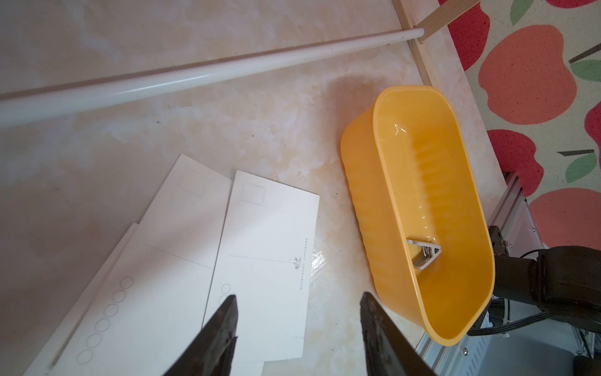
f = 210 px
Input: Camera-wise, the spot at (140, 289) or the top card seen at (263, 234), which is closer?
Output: the spot at (140, 289)
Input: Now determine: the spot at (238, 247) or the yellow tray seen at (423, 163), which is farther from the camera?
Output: the yellow tray seen at (423, 163)
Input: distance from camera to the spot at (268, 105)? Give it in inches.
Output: approx. 8.5 inches
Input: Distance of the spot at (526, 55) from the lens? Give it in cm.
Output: approx. 43.5 centimeters
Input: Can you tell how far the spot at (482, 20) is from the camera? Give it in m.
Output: approx. 0.462 meters
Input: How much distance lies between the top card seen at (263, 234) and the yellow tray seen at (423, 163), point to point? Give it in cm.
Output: approx. 25.3 centimeters
